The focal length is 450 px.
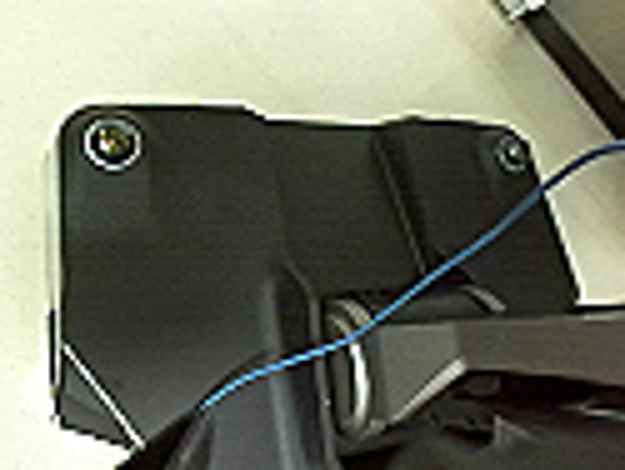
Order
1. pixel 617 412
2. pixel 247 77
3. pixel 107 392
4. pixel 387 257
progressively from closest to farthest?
pixel 617 412 → pixel 107 392 → pixel 387 257 → pixel 247 77

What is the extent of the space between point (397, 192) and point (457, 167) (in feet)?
0.30

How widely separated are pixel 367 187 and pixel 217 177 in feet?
0.70

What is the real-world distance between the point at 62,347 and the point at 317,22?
80.6 centimetres

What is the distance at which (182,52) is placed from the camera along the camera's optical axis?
0.82m

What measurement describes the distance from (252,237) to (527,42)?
1.02 metres

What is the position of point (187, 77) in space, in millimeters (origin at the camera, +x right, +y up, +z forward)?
(-228, 287, 812)

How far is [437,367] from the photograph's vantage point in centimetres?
32.1

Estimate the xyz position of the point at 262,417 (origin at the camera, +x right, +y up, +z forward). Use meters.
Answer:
(-0.045, -0.162, 0.399)

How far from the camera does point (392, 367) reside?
13.95 inches

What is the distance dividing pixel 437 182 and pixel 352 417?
1.109ft

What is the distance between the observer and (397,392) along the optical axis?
0.35m

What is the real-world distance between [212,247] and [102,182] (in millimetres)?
123

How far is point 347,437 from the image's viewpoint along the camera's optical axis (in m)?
0.40

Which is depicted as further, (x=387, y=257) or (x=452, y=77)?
(x=452, y=77)

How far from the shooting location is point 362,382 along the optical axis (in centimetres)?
37.2

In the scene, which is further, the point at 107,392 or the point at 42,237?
the point at 42,237

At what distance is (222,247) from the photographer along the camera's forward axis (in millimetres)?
445

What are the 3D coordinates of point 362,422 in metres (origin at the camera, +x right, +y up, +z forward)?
(0.040, -0.154, 0.375)

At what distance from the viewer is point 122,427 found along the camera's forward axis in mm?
379

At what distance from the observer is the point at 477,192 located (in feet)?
2.05

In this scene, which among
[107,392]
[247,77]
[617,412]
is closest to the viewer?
[617,412]
